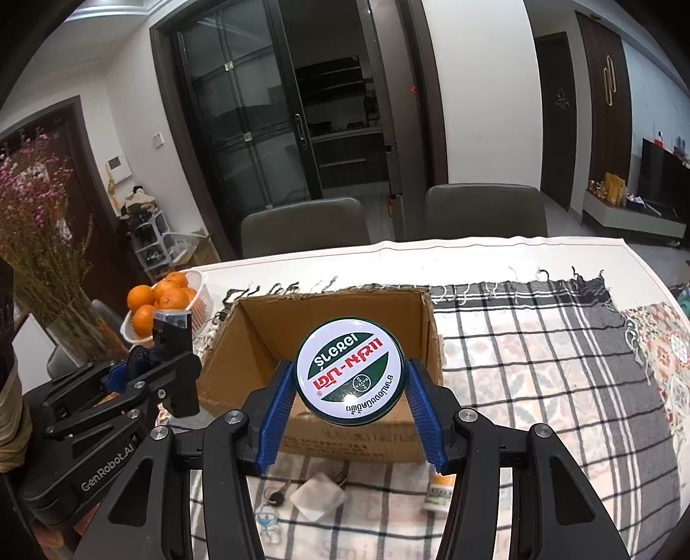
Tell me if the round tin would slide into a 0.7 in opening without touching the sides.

no

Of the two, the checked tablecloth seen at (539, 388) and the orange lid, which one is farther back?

the checked tablecloth

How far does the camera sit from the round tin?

3.8 in

